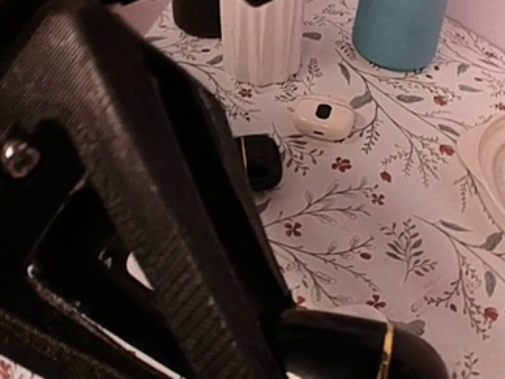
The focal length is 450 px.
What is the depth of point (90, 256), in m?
0.093
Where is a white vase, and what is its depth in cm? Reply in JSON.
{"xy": [261, 37], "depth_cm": 39.1}
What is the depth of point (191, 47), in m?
0.473
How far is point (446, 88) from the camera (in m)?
0.461
